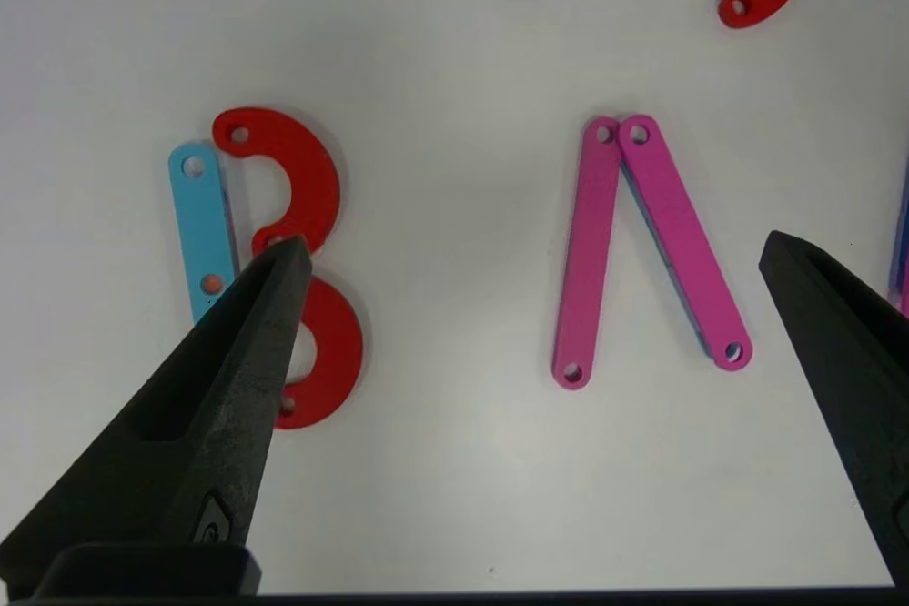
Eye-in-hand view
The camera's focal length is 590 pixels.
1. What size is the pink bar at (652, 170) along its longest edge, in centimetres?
13.2 centimetres.
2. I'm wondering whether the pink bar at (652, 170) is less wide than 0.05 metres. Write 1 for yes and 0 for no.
1
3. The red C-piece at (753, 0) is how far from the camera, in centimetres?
28.2 centimetres.
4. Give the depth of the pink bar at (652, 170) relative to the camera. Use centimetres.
27.8 centimetres.
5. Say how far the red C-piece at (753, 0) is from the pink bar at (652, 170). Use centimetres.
9.7 centimetres.
